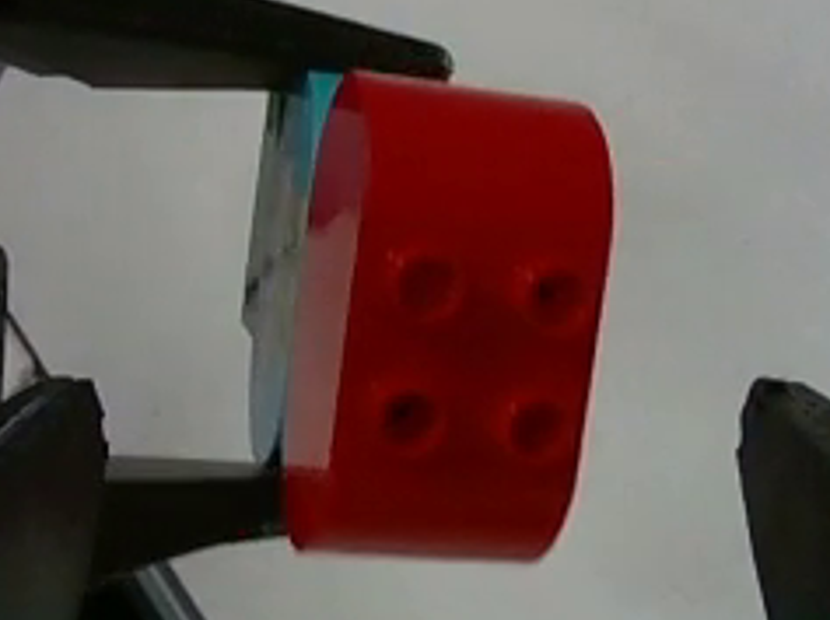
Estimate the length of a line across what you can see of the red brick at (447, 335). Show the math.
Real span ≈ 5.8 cm
Opposite edges: (420, 556), (478, 93)
Span in pixels = √((478 - 420)² + (556 - 93)²) = 467 px
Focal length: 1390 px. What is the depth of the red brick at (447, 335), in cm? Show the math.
Depth = focal length × real span / span in pixels = 1390 × 5.8 / 467 = 17.3 cm
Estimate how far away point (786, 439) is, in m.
0.130
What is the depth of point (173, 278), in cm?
58.5
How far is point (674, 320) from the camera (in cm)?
42.6
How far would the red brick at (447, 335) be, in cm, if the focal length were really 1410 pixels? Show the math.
Depth = focal length × real span / span in pixels = 1410 × 5.8 / 467 = 17.5 cm
